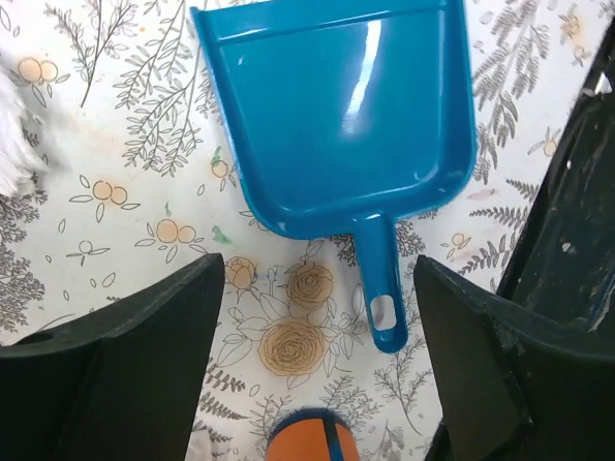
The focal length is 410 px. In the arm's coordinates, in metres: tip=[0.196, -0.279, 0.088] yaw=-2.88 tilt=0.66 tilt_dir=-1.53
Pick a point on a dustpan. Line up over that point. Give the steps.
Dustpan: at (343, 86)
Where the gripper would land: (302, 227)
Offset right in the image ≈ 0.022 m
Offset up in the image ≈ 0.069 m
Image right, in the arm's axes = (cos(yaw), sin(yaw)) = (cos(-2.88), sin(-2.88)) = (-0.966, -0.259)
Image up, in the arm's axes = (-sin(yaw), cos(yaw)) = (0.259, -0.966)
Move = offset right · image right + offset up · image up = 0.022 · (-0.966, -0.259) + 0.069 · (0.259, -0.966) = (-0.003, -0.072) m
Target = tip + move = (0.196, -0.279) + (-0.003, -0.072) = (0.193, -0.351) m
Length of the move = √((-0.003)² + (-0.072)²) = 0.072 m
Lined up already (within 0.02 m)? 0.072 ≥ 0.02, so no
